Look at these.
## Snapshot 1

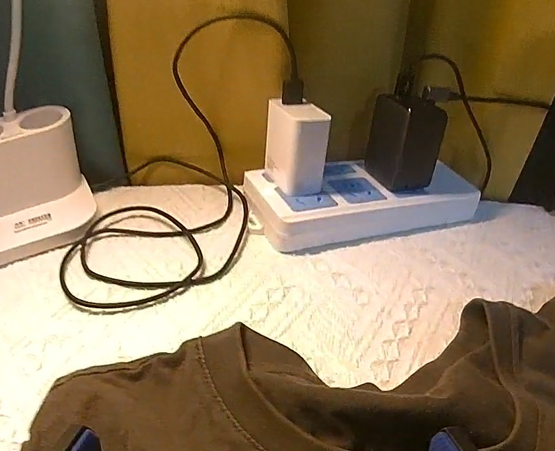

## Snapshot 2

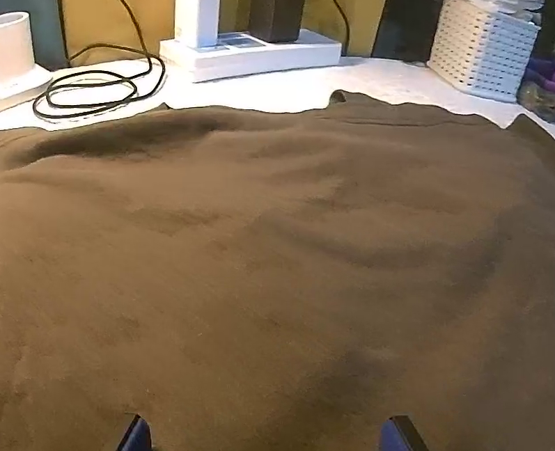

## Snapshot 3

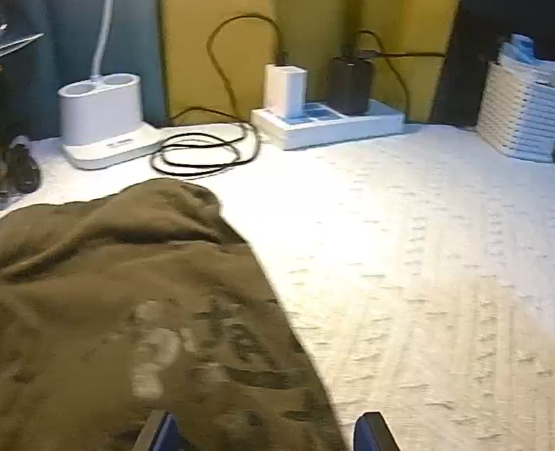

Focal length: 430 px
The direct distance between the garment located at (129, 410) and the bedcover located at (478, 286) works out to 265 mm.
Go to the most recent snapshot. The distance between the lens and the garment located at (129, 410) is 163 mm.
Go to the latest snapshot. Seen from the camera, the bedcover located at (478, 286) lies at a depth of 305 mm.
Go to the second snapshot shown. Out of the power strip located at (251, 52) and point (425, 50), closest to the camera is the power strip located at (251, 52).
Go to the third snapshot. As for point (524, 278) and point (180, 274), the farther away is point (524, 278).
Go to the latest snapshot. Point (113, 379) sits 179 mm from the camera.
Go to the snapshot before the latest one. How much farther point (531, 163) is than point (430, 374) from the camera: 150 mm.
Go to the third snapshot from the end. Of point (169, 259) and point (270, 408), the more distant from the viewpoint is point (169, 259).
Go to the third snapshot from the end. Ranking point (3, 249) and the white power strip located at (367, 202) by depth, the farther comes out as the white power strip located at (367, 202).
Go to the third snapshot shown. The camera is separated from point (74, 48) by 412 mm.
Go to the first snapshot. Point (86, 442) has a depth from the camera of 89 mm.
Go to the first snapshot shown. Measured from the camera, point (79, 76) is 275 mm away.
